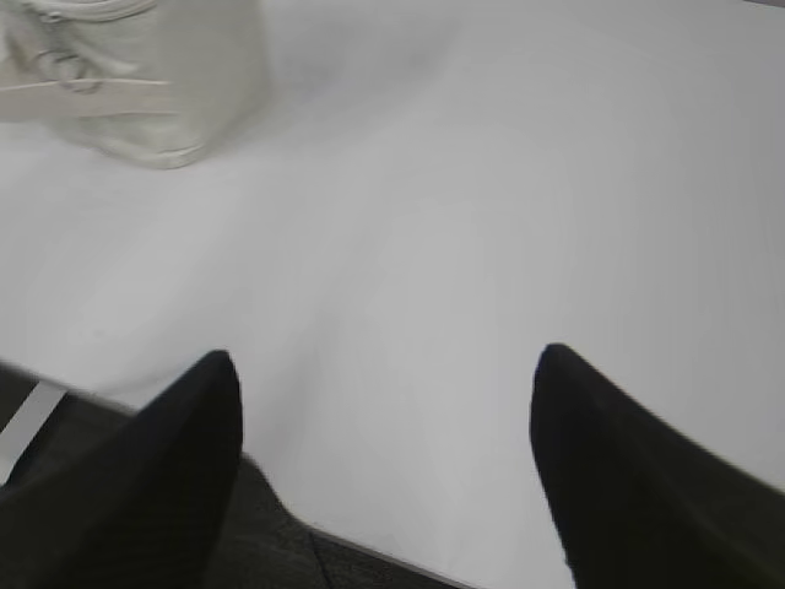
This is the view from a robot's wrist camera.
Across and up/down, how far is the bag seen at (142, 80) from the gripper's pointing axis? You'd move 5.7 in left and 1.1 in up.
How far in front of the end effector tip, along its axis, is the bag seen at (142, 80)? The bag seen at (142, 80): 11.4 in.
